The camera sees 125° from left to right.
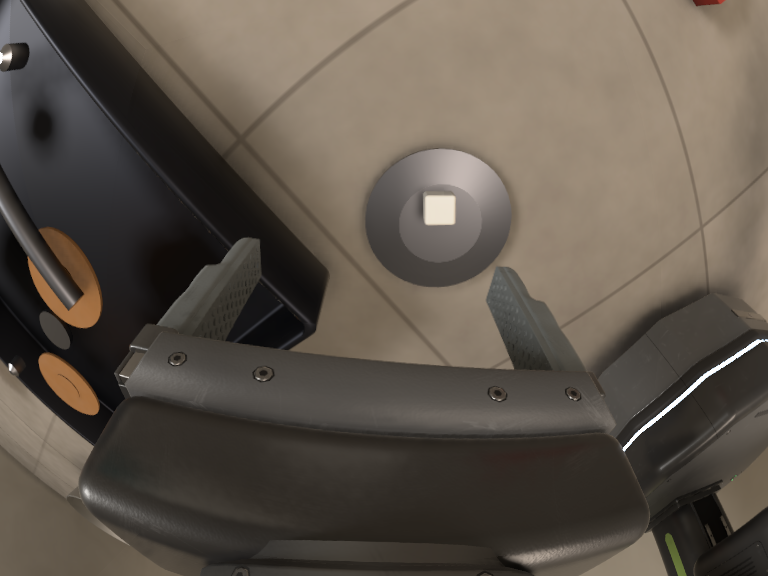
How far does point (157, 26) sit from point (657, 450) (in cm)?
87.0

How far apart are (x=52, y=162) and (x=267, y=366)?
0.59m

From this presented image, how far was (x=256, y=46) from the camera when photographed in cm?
31.2

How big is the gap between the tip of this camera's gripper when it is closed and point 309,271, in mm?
261

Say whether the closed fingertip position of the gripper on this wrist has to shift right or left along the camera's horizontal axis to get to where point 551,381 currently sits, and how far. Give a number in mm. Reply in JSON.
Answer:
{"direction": "right", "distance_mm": 44}

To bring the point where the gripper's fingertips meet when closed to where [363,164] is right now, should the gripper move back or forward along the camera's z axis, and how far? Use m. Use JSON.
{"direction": "forward", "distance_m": 0.226}

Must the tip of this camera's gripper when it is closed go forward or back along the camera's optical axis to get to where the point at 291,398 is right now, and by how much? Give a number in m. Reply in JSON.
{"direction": "back", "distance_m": 0.099}

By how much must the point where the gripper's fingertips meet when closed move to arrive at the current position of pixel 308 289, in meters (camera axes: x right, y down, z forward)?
(-0.081, 0.010, 0.222)

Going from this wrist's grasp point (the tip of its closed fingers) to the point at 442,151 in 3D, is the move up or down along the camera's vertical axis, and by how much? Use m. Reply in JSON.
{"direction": "up", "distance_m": 0.144}

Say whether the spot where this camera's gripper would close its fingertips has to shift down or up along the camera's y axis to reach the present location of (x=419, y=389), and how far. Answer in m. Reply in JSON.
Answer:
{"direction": "down", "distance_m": 0.030}

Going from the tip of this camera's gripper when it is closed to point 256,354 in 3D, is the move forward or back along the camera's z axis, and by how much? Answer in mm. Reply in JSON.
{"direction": "back", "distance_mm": 90}

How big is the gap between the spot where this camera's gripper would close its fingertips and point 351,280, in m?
0.31

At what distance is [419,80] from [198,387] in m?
0.38

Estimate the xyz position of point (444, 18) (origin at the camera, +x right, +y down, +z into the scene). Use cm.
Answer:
(6.5, -29.1, 30.0)

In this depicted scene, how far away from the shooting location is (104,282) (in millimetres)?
456

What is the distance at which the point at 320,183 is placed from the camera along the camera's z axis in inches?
15.78

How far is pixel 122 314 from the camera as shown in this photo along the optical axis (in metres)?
0.49

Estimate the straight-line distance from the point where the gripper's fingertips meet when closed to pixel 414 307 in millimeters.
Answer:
334

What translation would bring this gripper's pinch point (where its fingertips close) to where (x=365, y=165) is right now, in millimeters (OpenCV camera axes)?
(-18, -133, 227)

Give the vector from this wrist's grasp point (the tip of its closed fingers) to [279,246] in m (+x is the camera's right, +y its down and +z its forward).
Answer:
(-0.114, -0.038, 0.219)
